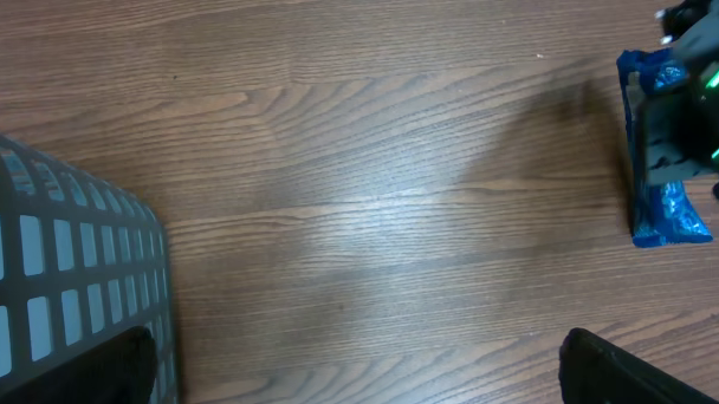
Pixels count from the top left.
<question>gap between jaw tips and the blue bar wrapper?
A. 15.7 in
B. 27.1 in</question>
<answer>A.</answer>
